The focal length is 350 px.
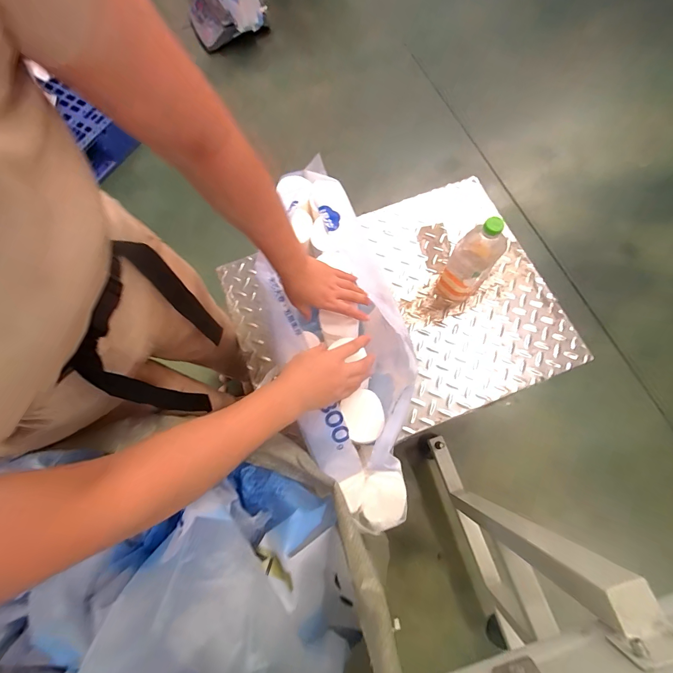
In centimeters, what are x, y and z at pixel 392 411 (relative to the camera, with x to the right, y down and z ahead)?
(8.5, 11.3, 52.8)

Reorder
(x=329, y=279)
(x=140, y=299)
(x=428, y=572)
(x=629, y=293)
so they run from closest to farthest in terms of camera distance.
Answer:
(x=140, y=299) → (x=329, y=279) → (x=428, y=572) → (x=629, y=293)

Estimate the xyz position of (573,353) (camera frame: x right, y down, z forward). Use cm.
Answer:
(47.7, 3.4, 70.4)

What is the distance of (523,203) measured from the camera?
1.359 meters

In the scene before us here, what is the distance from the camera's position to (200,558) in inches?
12.41

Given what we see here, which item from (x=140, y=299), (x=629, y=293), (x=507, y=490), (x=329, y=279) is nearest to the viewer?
(x=140, y=299)

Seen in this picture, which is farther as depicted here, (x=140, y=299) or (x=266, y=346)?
(x=266, y=346)

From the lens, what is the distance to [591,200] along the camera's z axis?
4.410 ft

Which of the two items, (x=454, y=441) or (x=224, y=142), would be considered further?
(x=454, y=441)

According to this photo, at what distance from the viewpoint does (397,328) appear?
1.858ft

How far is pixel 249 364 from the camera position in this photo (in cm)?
72.2

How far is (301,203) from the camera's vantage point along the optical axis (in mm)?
660

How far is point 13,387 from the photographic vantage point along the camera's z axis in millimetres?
208

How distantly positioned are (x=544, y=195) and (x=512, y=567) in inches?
52.01

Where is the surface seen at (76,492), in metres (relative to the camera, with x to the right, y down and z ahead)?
(-0.177, 0.106, 0.238)

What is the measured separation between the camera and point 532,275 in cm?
76.1

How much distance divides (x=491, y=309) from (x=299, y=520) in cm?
57.7

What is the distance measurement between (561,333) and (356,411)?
18.99 inches

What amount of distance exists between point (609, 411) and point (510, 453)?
0.356m

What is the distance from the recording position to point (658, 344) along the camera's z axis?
1204mm

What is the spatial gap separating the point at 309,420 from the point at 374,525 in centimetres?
17.4

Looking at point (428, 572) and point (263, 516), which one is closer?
point (263, 516)

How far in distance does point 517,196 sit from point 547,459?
3.187 ft
